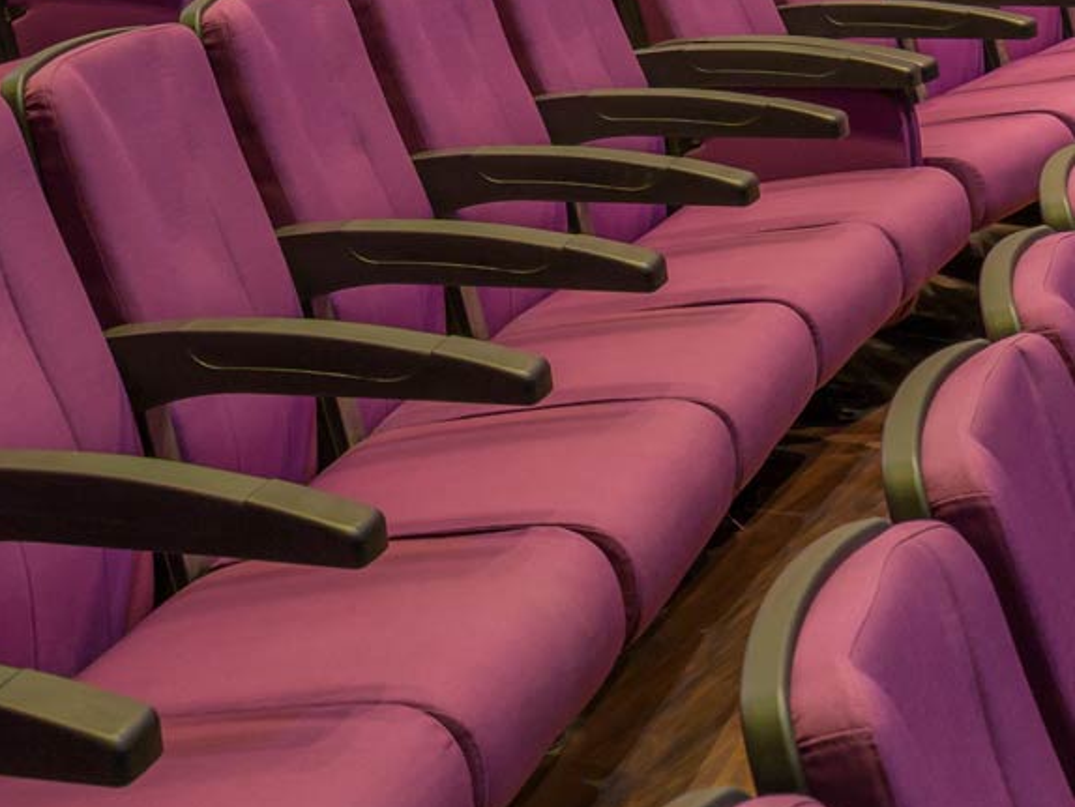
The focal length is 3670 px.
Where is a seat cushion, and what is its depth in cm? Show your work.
Location: (396, 643)
Edges: (100, 660), (622, 639)
Size in the image = √((622 - 100)² + (660 - 639)²) = 522 px
Actual size ≈ 42.6 cm
Depth = focal length × actual size / size in the image = 3670 × 42.6 / 522 = 299.5 cm
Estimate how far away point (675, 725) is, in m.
3.564
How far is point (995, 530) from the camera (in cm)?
241.7
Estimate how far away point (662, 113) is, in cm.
414.2
